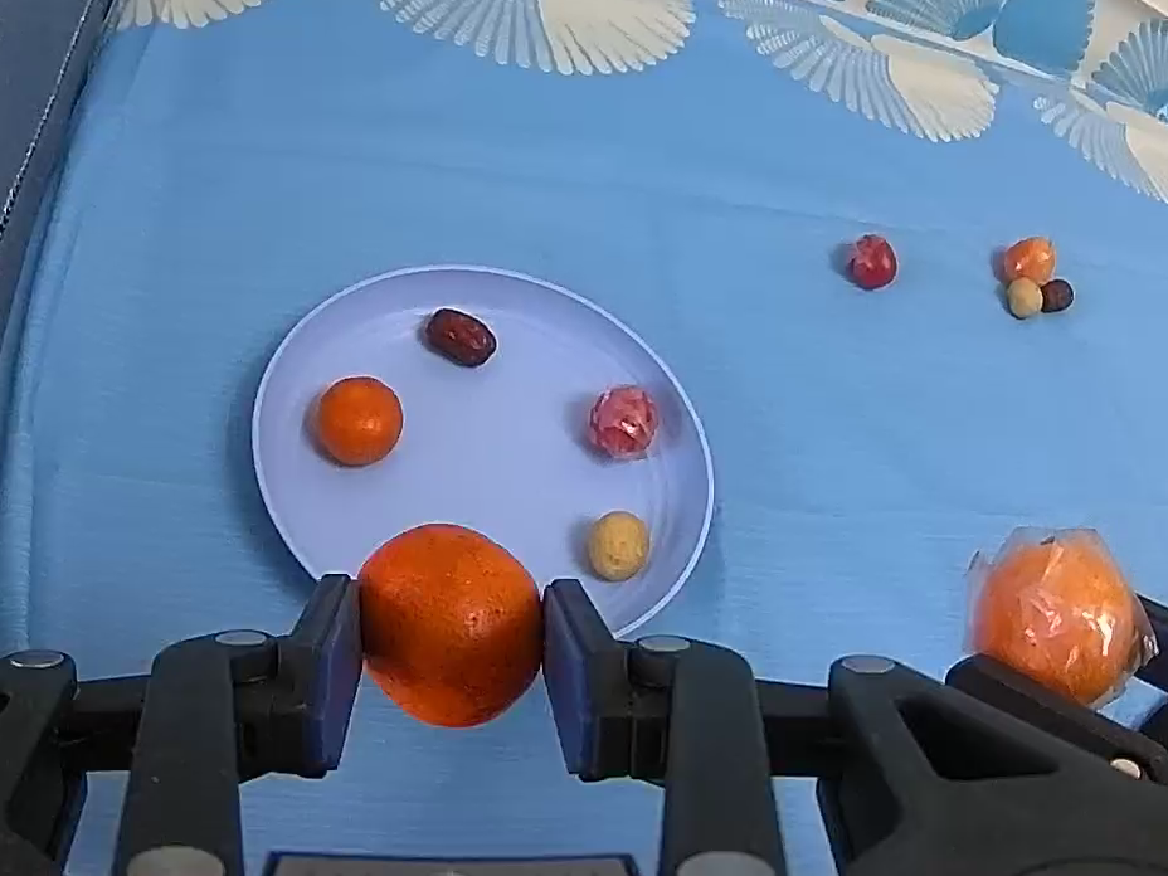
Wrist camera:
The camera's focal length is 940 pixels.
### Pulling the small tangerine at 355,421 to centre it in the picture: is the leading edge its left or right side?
Right

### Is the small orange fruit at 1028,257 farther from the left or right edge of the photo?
Left

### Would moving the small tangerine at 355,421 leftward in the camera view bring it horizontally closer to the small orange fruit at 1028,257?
No

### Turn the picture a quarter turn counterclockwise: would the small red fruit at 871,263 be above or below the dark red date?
Above

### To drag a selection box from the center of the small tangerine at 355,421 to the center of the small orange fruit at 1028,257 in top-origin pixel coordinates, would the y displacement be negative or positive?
Negative

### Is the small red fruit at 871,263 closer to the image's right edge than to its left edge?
Yes

